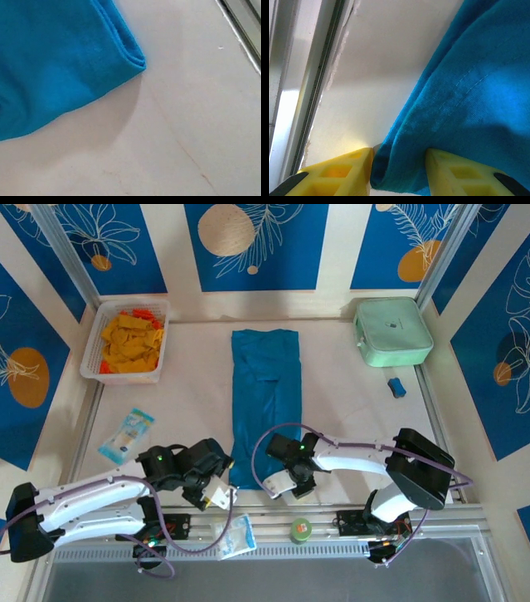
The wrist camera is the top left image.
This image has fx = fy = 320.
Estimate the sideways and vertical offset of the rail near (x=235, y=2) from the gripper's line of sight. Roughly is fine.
Right 5 centimeters; up 3 centimeters

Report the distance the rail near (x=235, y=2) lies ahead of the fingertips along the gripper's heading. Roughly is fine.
7 centimeters

